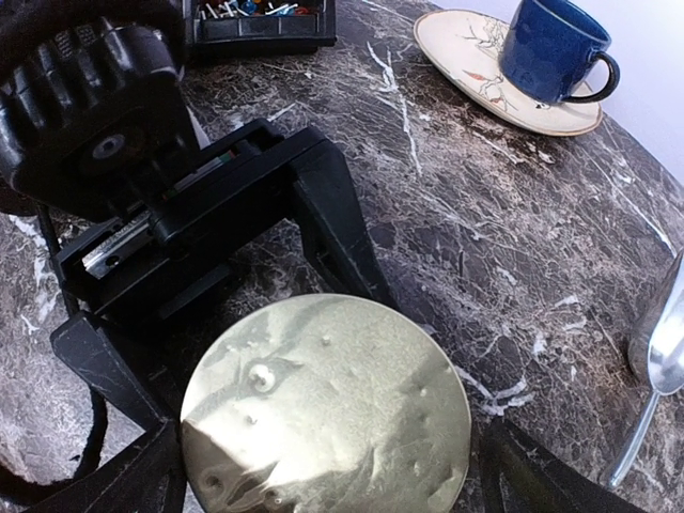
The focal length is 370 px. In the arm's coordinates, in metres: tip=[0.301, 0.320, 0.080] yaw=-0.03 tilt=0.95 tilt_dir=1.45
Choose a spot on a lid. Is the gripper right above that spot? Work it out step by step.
Lid: pixel (326, 412)
Where the gripper would land: (333, 443)
Offset right in the picture ~ -0.003 m
Offset up in the picture ~ 0.008 m
Picture right, in the arm's axes = (cos(yaw), sin(yaw)) = (cos(-0.03), sin(-0.03)) = (1.000, -0.030)
Picture up, in the arm's axes = (-sin(yaw), cos(yaw)) = (0.030, 1.000)
Move = offset right * picture right + offset up * picture up = -0.003 * (1.000, -0.030) + 0.008 * (0.030, 1.000) = (-0.003, 0.008) m
Target = tip + move = (0.301, 0.320) + (-0.003, 0.008) = (0.298, 0.328) m
Length of the move = sqrt((-0.003)**2 + 0.008**2) = 0.009 m
Lined up (within 0.02 m)? 0.009 < 0.02, so yes
